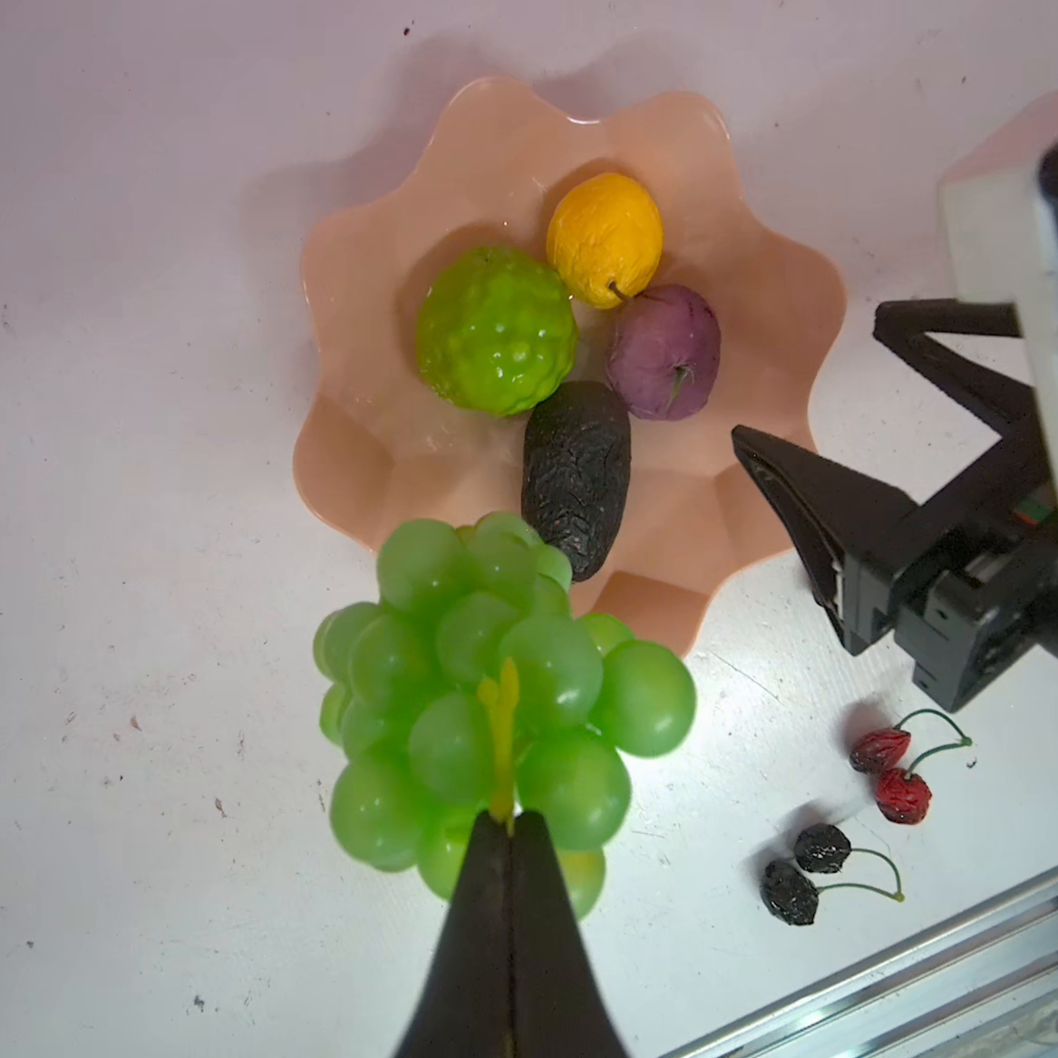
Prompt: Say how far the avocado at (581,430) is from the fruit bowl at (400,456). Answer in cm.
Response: 9.4 centimeters.

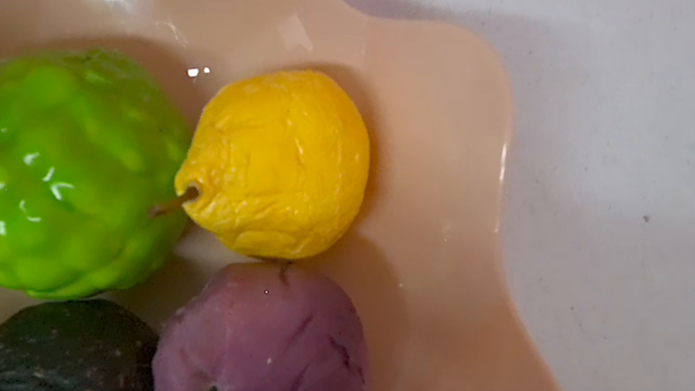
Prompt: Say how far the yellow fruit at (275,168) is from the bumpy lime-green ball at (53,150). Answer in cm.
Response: 5.5 centimeters.

